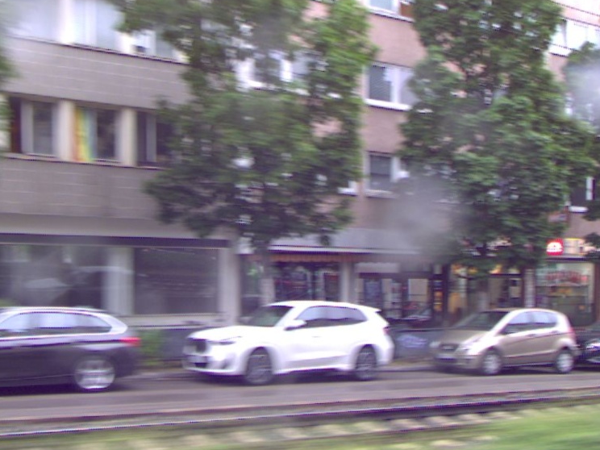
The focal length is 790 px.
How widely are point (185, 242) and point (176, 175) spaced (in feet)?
14.5

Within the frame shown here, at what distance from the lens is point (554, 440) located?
11.4 ft

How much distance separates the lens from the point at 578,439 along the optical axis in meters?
3.48

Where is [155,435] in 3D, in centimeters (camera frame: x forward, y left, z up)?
(892, 167, -233)

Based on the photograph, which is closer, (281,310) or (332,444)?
(332,444)

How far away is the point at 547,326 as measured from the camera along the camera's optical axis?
20013 mm

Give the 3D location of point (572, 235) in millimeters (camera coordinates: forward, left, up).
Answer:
(31442, -10488, -416)

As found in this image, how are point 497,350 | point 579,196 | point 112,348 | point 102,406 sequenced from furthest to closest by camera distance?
point 579,196 → point 497,350 → point 112,348 → point 102,406

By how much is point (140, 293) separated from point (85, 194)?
8.07m

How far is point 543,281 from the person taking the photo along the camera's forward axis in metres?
34.4

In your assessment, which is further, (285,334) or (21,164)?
(21,164)

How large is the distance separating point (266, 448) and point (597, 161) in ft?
73.2

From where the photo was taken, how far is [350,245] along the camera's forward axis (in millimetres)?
25329

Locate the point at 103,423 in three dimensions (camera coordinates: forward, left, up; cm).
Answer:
(874, 224, -216)

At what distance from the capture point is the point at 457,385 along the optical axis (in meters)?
14.9

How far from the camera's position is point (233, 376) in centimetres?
1599

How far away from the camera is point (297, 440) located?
8.42m

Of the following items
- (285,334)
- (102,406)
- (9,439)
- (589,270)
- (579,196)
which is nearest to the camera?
(9,439)

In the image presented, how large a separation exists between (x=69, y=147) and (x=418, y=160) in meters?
9.38

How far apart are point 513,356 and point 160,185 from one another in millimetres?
9356

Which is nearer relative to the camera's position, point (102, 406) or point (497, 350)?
point (102, 406)

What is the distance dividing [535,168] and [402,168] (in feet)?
11.4

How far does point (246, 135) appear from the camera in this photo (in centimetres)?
1630
